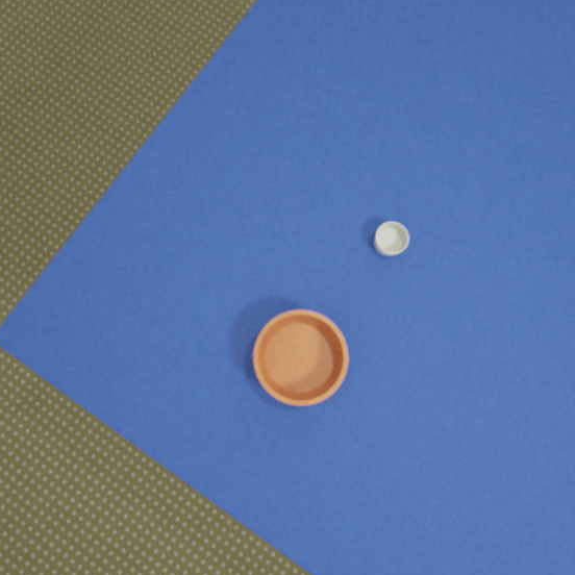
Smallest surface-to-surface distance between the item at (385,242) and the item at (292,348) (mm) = 92
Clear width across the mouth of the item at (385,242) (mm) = 31
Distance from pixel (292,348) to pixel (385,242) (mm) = 147
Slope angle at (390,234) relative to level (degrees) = 1
